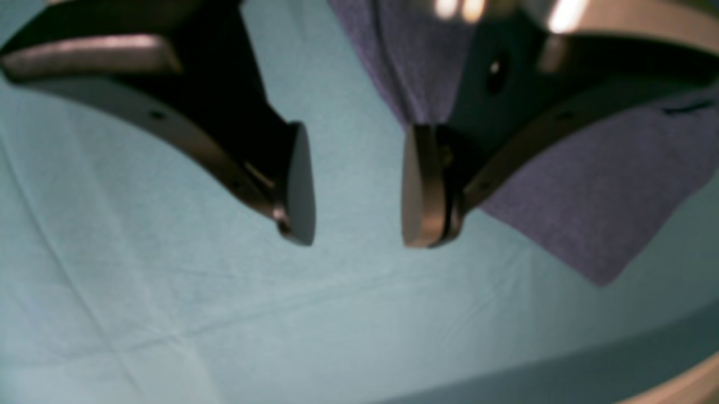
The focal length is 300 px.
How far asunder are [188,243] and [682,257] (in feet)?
1.500

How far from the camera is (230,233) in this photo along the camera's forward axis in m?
0.231

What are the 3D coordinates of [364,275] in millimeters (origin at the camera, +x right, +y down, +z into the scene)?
(6, 64, 257)

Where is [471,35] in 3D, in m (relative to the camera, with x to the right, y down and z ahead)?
(0.079, -0.115, 0.207)

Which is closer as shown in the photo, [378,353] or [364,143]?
[364,143]

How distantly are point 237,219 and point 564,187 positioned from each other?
10.48 inches

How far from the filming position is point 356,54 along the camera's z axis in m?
0.203

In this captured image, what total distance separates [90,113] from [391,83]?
0.199 m

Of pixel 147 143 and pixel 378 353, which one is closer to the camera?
pixel 147 143

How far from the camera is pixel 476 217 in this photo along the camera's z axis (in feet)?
0.821

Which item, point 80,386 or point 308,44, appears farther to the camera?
point 80,386

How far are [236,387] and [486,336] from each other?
241 millimetres

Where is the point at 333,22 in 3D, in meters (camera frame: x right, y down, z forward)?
(-0.015, -0.117, 0.196)

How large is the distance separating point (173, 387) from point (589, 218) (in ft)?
1.298

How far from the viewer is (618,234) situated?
0.887 feet

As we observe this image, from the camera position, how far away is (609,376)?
327mm

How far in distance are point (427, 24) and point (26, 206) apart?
30.6 cm

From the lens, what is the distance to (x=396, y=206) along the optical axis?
240mm

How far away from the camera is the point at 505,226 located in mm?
258

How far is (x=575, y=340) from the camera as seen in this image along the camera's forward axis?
0.306 m

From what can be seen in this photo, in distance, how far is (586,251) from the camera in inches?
10.73
